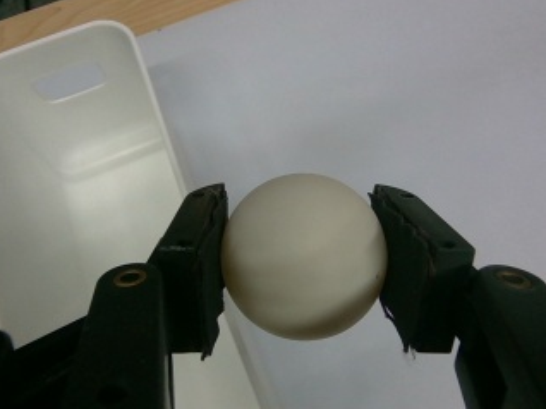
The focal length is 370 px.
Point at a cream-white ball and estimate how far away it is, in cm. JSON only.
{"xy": [304, 255], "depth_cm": 8.7}
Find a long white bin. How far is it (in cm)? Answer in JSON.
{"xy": [30, 210], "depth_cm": 21.5}
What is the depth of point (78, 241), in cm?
25.4
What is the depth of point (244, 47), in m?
0.300
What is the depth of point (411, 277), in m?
0.081
